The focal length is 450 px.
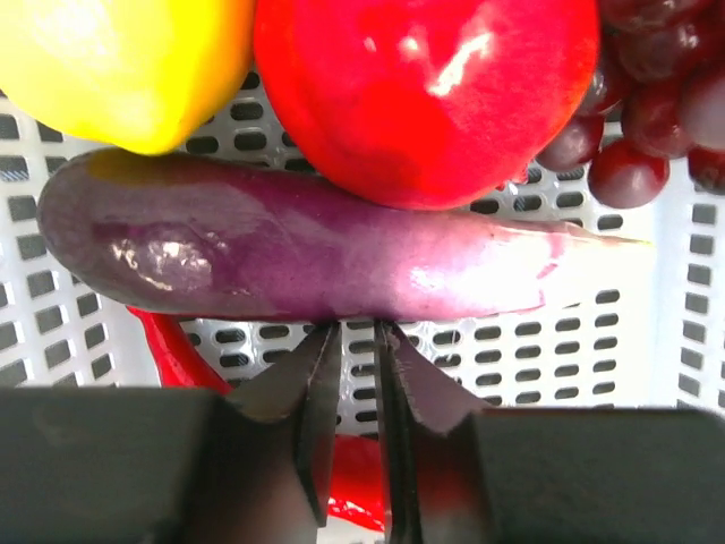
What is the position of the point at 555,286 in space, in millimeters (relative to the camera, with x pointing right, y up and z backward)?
(55, -4, -127)

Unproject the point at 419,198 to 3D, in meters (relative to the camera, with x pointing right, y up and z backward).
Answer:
(0.013, 0.017, -0.107)

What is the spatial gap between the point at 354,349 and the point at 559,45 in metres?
0.12

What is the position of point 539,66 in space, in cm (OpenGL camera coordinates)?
(3.4, 4.0, -8.5)

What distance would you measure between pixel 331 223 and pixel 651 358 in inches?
5.55

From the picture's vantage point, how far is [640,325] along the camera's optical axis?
0.560 ft

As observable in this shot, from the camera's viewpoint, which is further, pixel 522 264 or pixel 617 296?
pixel 617 296

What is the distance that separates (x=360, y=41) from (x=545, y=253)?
0.248ft

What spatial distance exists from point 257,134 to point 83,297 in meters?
0.08

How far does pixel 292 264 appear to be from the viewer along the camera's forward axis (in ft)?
0.37

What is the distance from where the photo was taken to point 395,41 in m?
0.08

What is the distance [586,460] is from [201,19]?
0.10 m

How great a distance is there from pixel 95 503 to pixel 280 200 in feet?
0.29

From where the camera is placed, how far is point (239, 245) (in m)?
0.11

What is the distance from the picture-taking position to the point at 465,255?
0.12 metres

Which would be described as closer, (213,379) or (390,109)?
(390,109)

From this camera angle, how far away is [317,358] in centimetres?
9.8

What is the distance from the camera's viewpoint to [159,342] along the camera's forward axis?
0.15m

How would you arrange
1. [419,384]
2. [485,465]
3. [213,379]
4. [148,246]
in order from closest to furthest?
[485,465], [419,384], [148,246], [213,379]

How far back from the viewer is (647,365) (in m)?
0.17

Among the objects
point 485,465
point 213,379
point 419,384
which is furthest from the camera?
point 213,379

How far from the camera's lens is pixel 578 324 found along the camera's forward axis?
0.563 ft
